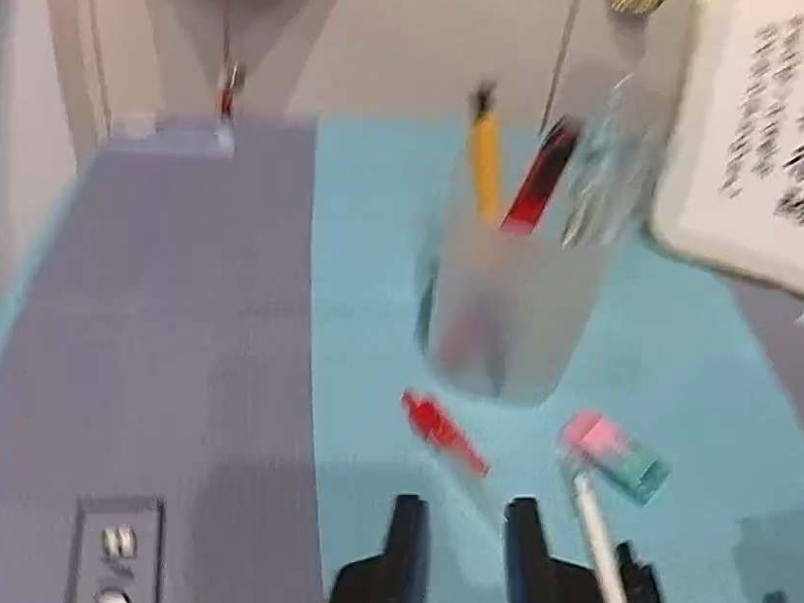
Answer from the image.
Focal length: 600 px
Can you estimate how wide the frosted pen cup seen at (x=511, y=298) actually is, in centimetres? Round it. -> 6 cm
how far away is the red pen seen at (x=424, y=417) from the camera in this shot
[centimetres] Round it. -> 25 cm
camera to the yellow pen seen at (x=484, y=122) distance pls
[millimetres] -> 220 mm
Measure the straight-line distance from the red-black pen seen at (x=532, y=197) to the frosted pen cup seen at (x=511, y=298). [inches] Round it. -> 2 in
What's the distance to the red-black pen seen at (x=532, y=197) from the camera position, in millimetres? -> 244 mm
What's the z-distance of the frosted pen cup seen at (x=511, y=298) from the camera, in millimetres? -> 221 mm
